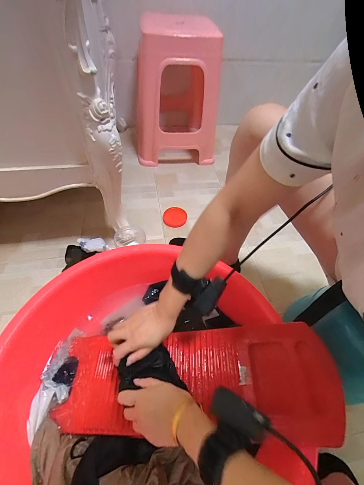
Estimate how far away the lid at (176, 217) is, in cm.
90.3
